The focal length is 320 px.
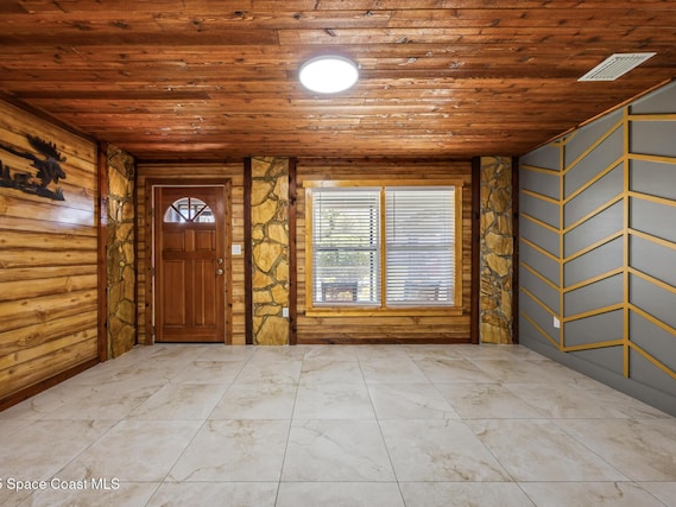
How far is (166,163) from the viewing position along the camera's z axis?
4.42m

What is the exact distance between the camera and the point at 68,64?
2.19m

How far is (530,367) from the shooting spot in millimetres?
3511

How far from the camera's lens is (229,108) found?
2871mm

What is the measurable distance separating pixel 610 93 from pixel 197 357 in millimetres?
4820

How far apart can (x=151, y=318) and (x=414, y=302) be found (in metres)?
3.61

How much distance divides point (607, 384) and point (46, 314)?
5.21 meters

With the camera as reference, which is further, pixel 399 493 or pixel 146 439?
pixel 146 439

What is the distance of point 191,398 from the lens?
2763 millimetres

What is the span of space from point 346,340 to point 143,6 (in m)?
3.87

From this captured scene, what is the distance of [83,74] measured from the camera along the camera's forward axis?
2.30 m

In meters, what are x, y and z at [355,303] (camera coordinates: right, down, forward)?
(0.25, 0.69, 4.46)

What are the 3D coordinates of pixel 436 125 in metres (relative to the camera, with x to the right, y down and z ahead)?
(1.01, -1.31, 3.30)

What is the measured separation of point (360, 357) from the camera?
3.86 m

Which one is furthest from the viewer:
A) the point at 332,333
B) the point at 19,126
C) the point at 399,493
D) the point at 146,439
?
the point at 332,333

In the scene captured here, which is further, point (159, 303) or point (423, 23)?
point (159, 303)

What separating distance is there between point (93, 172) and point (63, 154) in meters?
0.43

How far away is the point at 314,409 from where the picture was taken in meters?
2.55

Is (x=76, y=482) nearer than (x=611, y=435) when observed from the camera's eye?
Yes

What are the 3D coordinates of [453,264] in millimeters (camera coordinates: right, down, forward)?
(1598, 148, 4477)

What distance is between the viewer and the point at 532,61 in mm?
2185

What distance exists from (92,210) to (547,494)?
457 centimetres

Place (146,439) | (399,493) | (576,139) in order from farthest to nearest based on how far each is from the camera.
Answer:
(576,139) > (146,439) > (399,493)
